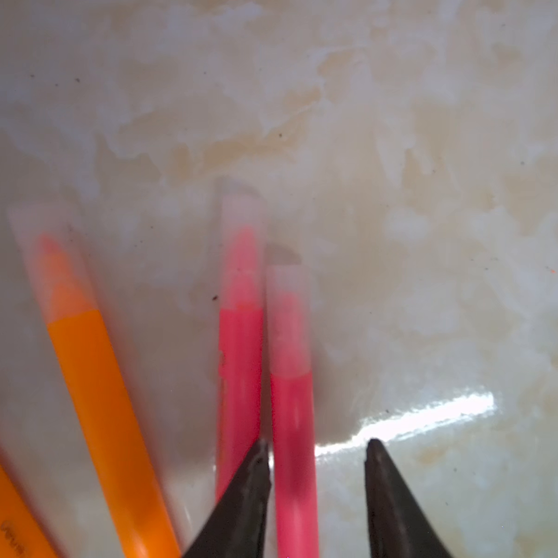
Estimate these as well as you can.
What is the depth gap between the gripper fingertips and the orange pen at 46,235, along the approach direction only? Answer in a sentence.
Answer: It's 44 mm.
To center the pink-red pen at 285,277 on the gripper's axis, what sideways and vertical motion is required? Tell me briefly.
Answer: Roughly 10 mm left and 36 mm up.
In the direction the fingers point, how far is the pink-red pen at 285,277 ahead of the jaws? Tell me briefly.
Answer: Still 43 mm.
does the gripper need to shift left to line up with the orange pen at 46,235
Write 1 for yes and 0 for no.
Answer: 1
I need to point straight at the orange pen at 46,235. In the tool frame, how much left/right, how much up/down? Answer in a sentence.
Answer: You'd move 92 mm left and 51 mm up.
